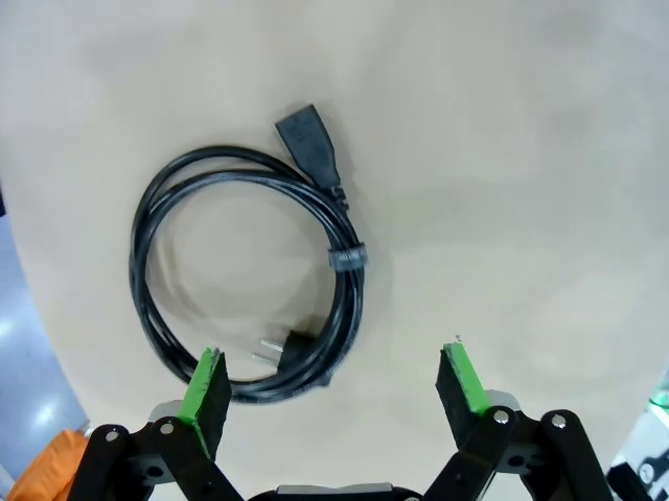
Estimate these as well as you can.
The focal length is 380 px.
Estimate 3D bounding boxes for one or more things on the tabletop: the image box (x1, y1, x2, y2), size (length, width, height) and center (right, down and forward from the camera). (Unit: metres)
1. coiled black power cord: [130, 105, 367, 404], [0.154, 0.152, 0.038], [-0.059, 0.017, 0.215] m

